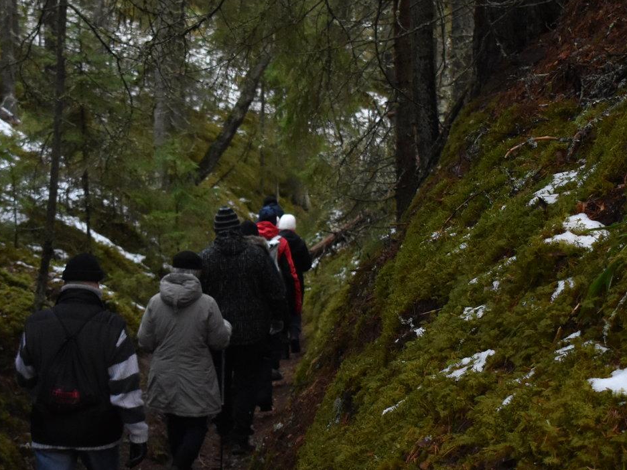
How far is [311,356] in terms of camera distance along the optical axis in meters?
8.21

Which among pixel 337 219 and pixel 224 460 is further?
pixel 337 219

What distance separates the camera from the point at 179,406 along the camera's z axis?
244 inches

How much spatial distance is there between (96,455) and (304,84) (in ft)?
16.5

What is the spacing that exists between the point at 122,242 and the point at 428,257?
37.6ft

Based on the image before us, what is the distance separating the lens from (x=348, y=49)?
440 inches

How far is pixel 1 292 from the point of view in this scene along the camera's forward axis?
29.9 ft

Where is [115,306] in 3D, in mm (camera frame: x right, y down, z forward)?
(-2771, 997, 10434)

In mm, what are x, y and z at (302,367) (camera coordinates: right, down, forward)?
(-125, 1396, 7984)

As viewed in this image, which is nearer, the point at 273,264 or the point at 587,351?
the point at 587,351

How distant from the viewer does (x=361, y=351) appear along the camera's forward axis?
17.1ft

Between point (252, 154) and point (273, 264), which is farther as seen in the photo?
point (252, 154)

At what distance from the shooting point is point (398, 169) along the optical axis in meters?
8.50

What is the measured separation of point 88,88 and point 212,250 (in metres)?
5.21

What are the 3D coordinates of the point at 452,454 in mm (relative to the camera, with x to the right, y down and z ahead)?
(539, 859, 3022)

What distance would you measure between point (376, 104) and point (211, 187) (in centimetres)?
688

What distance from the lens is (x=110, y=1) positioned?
750cm

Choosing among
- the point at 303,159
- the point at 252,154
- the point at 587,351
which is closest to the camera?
the point at 587,351

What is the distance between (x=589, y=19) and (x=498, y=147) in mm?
1367

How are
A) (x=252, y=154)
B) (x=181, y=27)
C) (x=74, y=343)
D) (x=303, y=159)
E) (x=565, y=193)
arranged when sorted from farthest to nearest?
(x=252, y=154) > (x=303, y=159) > (x=181, y=27) > (x=74, y=343) > (x=565, y=193)

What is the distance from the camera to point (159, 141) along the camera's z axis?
671 inches

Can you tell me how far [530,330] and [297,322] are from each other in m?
8.31

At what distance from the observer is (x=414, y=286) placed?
192 inches
